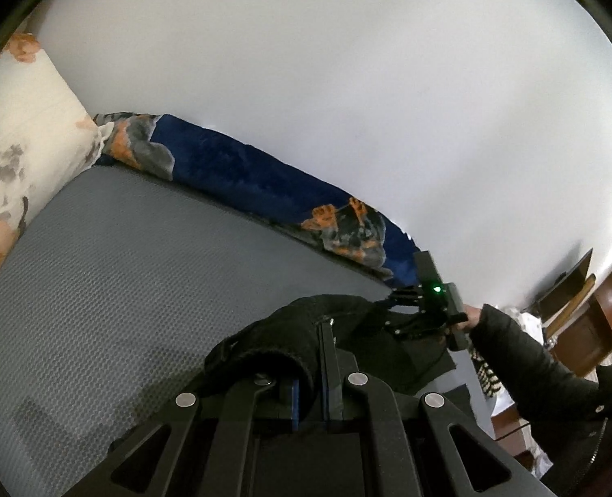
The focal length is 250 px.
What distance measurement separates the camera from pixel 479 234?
2.241 ft

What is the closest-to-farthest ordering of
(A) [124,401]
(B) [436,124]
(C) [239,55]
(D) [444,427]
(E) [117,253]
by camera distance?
1. (D) [444,427]
2. (A) [124,401]
3. (E) [117,253]
4. (C) [239,55]
5. (B) [436,124]

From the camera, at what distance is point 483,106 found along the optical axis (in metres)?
0.404

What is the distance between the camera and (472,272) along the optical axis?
32.59 inches

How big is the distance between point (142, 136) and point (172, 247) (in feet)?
0.651

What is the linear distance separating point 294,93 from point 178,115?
8.55 inches

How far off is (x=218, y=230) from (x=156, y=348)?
0.214 m

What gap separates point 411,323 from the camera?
1.191ft

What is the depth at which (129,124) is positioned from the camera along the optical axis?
0.995 feet

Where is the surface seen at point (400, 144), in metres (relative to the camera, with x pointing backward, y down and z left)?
(-0.479, -0.226, -0.200)

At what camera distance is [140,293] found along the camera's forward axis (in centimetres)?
22.9

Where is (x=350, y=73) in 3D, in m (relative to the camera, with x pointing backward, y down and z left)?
(-0.371, -0.321, -0.080)

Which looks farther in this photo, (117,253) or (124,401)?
(117,253)

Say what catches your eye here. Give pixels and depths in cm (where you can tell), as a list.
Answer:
- floral pillow [18, 131]
- black pants [302, 335]
- white wall [388, 91]: 39.8 cm
- grey textured mattress [124, 273]: 22.9 cm

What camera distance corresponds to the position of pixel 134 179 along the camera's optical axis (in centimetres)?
32.3

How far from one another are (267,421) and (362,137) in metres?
0.507

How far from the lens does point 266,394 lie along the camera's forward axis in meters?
0.068

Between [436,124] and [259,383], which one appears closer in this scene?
[259,383]
